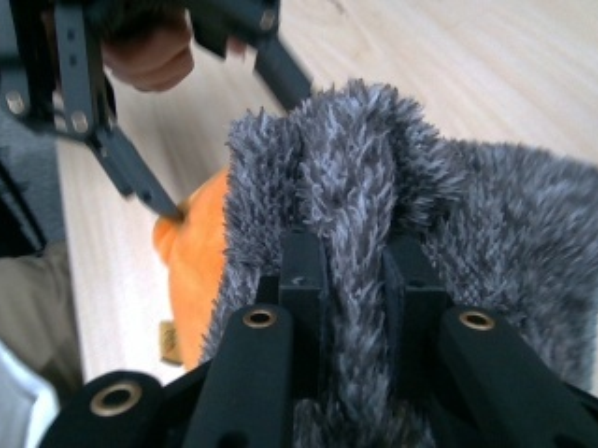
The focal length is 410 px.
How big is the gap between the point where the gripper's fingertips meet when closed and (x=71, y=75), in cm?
12.1

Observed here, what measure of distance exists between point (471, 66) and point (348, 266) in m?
0.283

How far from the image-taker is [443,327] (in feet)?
0.223

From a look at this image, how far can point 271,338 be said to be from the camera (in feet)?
0.207

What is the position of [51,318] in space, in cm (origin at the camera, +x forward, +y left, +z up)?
(31.2, 19.0, -7.2)

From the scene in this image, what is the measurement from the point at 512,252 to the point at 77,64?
16.0cm

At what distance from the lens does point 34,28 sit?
157 mm

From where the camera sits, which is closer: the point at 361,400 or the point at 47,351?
the point at 361,400

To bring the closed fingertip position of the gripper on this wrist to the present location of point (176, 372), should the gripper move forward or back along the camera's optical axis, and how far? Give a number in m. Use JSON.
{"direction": "forward", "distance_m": 0.092}

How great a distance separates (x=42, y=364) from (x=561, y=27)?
1.560ft

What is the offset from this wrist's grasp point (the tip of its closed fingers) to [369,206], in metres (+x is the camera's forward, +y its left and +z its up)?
(-0.028, -0.004, 0.010)

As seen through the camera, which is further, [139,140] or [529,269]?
[139,140]

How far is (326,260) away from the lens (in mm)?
85

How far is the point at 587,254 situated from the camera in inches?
3.69

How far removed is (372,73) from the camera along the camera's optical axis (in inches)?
12.30

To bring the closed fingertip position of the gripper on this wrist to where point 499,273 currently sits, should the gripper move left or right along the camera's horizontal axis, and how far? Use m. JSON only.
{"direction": "right", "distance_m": 0.037}

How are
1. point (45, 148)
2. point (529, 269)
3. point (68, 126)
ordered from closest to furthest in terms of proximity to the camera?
point (529, 269)
point (68, 126)
point (45, 148)

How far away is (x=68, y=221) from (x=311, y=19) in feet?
0.863

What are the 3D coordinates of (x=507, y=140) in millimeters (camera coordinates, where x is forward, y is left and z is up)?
(260, -135, 54)

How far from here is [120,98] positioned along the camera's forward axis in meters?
0.334

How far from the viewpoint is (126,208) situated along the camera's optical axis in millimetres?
269

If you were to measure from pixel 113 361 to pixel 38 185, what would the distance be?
1.278m

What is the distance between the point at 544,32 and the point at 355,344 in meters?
0.347

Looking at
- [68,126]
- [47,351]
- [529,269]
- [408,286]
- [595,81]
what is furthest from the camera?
[47,351]

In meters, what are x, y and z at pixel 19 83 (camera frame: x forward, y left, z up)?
(0.148, 0.102, 0.051)

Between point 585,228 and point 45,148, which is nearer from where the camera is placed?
point 585,228

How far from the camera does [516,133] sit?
26.2 centimetres
